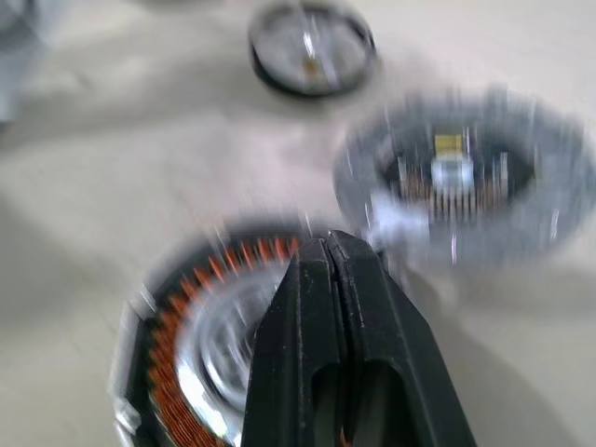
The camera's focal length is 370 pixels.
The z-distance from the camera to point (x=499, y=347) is 13 centimetres.
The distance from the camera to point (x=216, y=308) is 12 centimetres.
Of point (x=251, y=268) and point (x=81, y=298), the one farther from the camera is point (x=81, y=298).
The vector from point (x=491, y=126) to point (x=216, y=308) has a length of 13 centimetres.
